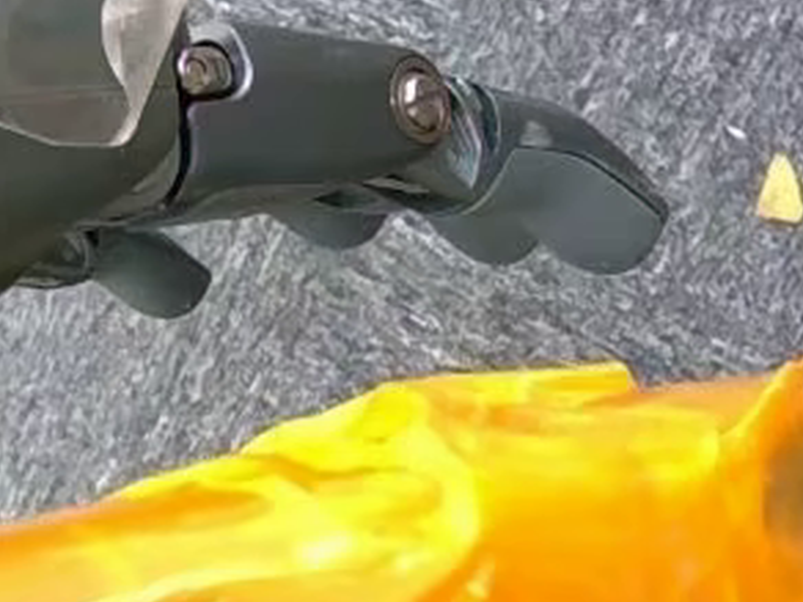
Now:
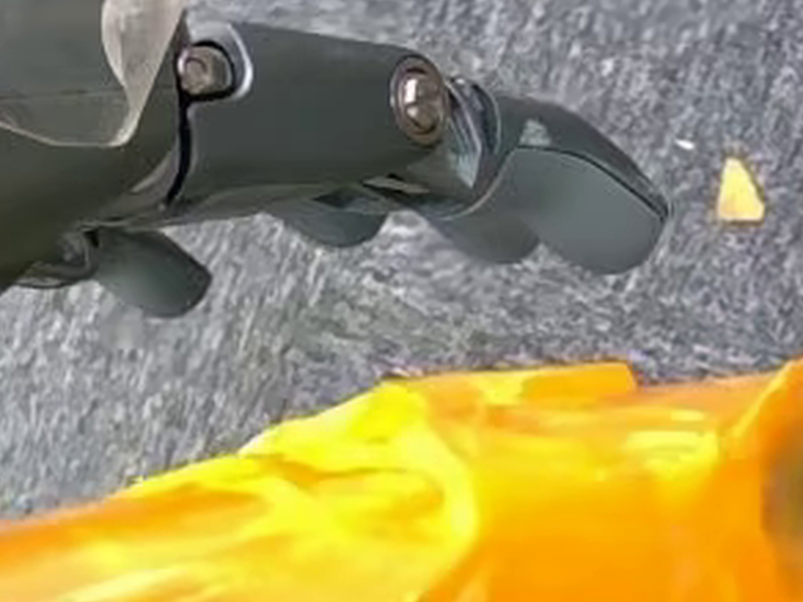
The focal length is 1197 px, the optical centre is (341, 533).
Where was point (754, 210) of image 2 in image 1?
[794, 211]
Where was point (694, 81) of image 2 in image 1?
[756, 68]
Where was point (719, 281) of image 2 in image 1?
[747, 278]
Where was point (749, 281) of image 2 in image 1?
[777, 283]
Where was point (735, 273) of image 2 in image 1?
[764, 272]
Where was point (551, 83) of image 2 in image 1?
[610, 50]
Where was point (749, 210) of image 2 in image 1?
[789, 210]
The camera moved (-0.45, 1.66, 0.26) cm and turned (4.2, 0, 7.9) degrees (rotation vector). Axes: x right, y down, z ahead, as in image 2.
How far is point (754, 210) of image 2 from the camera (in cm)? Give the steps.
In image 1: (794, 211)
Lens distortion: small
Without the rotation = (794, 211) rotated by (-4.2, 0, -7.9) degrees = (744, 246)
Shift in y = 246 - 210 = 36 px
Pixels from centre = 246 - 533 = -287 px
Depth = (focal length · move down - pixels from centre · move ahead) / shift = (1197 · 1.66 - (-287) · 0.26) / 36 = (1987.02 - (-74.62)) / 36 = 2061.64 / 36 = 57.3 cm
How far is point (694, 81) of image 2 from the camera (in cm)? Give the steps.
In image 1: (756, 68)
Lens distortion: small
Without the rotation = (756, 68) rotated by (-4.2, 0, -7.9) degrees = (685, 116)
Shift in y = 116 - 81 = 35 px
Pixels from centre = 116 - 533 = -417 px
Depth = (focal length · move down - pixels from centre · move ahead) / shift = (1197 · 1.66 - (-417) · 0.26) / 35 = (1987.02 - (-108.42)) / 35 = 2095.44 / 35 = 59.9 cm
